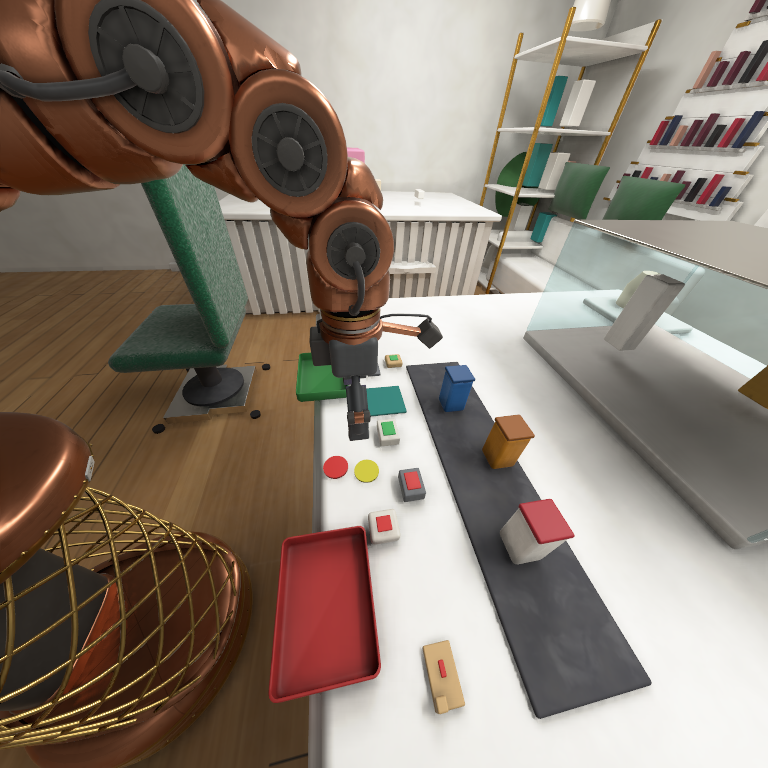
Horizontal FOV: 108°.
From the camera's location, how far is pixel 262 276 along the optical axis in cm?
240.4

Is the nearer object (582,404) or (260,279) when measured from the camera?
(582,404)

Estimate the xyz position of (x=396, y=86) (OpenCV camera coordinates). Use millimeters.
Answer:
(123, -2938, 2719)

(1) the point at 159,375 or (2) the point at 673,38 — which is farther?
(2) the point at 673,38

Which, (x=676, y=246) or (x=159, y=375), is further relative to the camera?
(x=159, y=375)

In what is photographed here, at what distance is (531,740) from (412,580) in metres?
0.18

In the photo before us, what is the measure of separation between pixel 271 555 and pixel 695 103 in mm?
4139

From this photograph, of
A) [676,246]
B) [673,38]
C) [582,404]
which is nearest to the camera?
[676,246]

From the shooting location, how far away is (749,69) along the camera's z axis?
5.857ft

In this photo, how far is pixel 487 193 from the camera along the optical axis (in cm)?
348.0

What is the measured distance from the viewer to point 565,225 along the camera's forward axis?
267.3 cm

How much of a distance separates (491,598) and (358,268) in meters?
0.45

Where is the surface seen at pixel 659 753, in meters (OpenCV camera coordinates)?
(0.287, 0.384, 0.286)

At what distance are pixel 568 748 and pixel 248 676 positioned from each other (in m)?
1.06

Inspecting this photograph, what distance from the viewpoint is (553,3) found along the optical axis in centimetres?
253.8

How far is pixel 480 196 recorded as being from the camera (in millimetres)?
3489

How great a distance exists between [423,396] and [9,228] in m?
4.95

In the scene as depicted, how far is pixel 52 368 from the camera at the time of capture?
1.98m

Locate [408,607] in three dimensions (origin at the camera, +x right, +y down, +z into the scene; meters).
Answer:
(0.033, 0.298, 0.367)

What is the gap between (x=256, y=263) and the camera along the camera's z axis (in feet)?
7.63

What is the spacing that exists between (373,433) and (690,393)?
2.556ft

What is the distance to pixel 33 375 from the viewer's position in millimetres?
1919

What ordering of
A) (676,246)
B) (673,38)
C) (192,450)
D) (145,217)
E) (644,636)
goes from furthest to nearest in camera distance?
1. (145,217)
2. (673,38)
3. (192,450)
4. (676,246)
5. (644,636)
